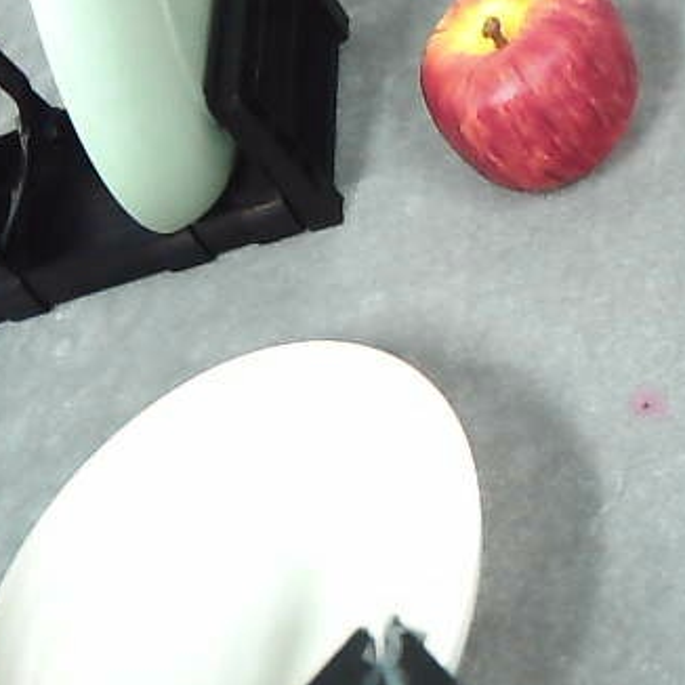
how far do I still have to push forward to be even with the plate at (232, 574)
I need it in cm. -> 21.1 centimeters
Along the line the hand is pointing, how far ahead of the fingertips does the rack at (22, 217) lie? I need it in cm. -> 37.7 centimeters
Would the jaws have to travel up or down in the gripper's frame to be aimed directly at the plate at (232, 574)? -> down
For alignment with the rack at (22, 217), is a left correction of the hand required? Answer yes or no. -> yes
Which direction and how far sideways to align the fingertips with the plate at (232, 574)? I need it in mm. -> left by 62 millimeters
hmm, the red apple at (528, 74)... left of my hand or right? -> right
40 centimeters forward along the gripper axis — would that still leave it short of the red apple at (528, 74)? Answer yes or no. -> no
